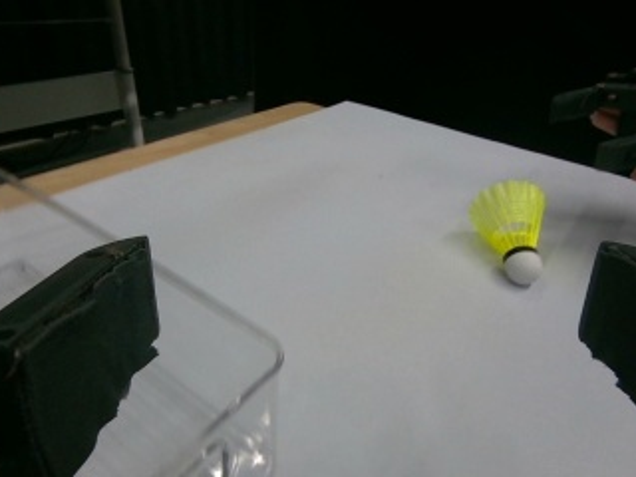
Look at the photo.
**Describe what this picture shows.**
A yellow shuttlecock with a white tip lies on a white tabletop, with a clear container at the left and dark gripper fingers at both edges.

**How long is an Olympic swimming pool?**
An Olympic swimming pool is 50 metres long.

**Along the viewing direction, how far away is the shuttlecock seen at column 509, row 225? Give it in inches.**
13.5

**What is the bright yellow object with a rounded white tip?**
It is a badminton shuttlecock.

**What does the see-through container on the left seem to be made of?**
Clear plastic

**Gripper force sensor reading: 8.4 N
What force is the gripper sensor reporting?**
8.4 N

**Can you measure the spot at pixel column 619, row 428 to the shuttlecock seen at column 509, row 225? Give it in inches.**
6.3

